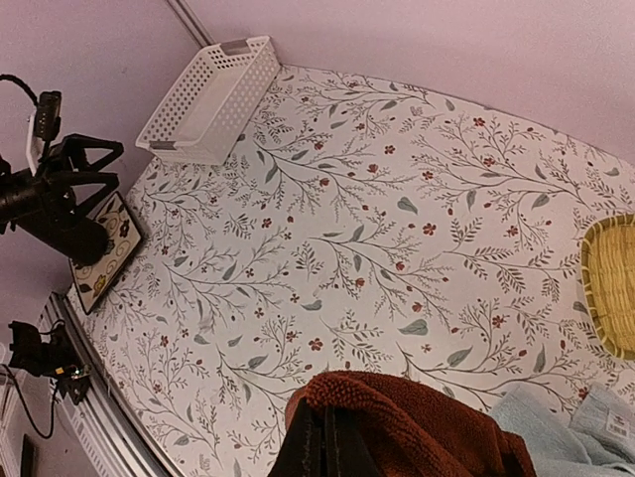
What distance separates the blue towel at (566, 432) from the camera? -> Roughly 24.7 cm.
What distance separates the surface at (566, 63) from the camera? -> Roughly 29.8 cm.
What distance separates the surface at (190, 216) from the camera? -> Roughly 56.8 cm.
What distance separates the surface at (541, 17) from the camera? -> Roughly 27.1 cm.
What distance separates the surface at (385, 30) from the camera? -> Roughly 44.2 cm.
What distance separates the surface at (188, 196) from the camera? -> Roughly 59.4 cm.
